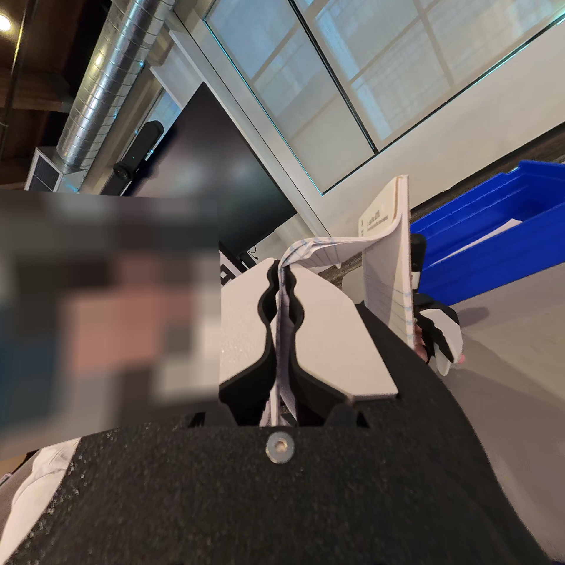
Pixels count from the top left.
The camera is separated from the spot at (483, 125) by 2.2m.
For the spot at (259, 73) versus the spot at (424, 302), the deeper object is the spot at (259, 73).
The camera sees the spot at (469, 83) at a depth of 2.1m.
